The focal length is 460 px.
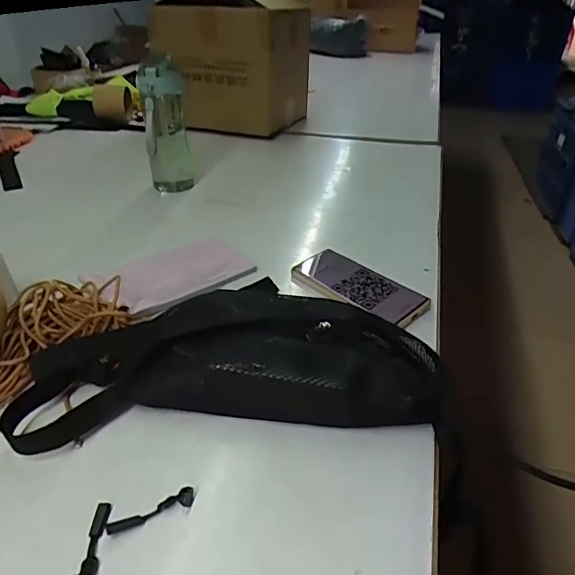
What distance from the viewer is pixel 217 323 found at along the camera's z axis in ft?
1.35

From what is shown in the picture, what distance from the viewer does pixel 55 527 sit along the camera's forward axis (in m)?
0.33

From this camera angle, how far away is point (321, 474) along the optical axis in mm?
371

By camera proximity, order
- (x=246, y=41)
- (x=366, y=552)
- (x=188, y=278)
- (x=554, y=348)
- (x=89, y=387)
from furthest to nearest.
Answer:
(x=554, y=348)
(x=246, y=41)
(x=188, y=278)
(x=89, y=387)
(x=366, y=552)

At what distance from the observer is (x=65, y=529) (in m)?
0.33

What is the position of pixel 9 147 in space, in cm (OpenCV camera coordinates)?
(-58.1, -29.3, 97.0)

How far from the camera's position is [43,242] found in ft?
2.51

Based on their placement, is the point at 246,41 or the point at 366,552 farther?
the point at 246,41

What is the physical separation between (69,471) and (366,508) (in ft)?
0.77

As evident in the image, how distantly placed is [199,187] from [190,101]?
1.111 feet

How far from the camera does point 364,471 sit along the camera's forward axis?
37.5cm

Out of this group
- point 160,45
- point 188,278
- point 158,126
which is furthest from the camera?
point 160,45

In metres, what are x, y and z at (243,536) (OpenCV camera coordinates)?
(-0.032, 0.178, 0.331)

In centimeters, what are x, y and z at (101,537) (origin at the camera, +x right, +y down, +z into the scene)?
(-13.0, 17.4, 32.4)

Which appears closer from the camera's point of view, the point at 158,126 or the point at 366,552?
the point at 366,552

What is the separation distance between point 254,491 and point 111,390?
0.511ft

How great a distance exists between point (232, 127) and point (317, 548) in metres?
0.98

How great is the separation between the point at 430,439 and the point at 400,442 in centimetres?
2.6

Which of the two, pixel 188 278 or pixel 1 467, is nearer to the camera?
pixel 1 467

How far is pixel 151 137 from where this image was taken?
0.74 meters

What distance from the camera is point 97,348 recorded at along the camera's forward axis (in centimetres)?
42.8

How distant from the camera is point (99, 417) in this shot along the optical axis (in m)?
0.40
